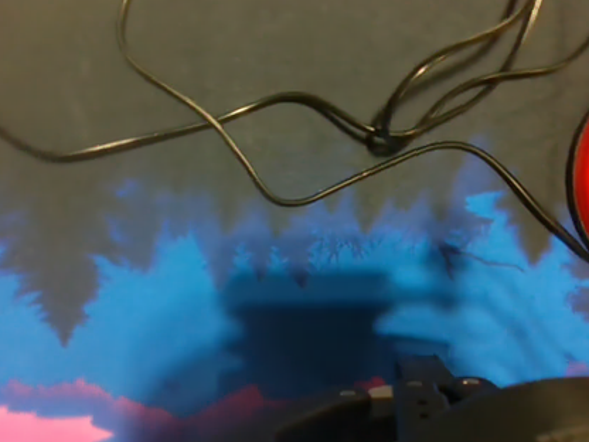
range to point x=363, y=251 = 15.0 in
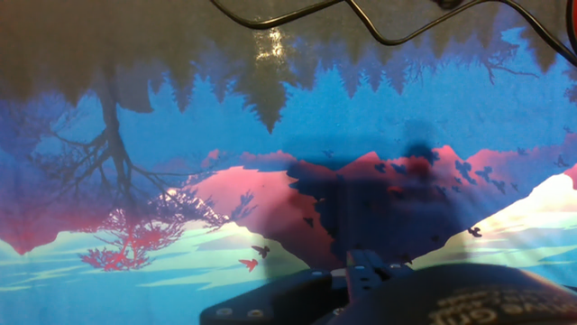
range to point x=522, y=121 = 16.5 in
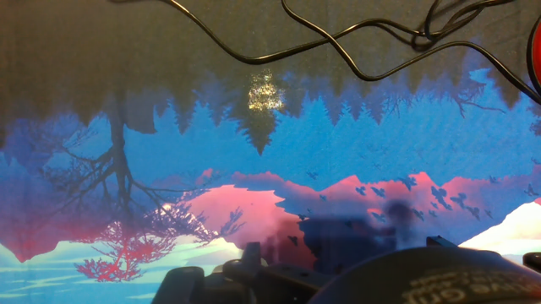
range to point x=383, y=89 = 16.7 in
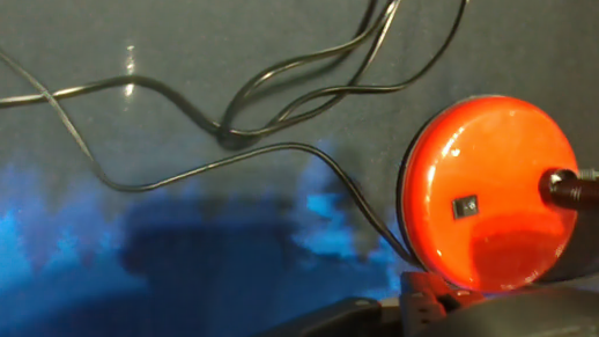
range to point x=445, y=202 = 13.3 in
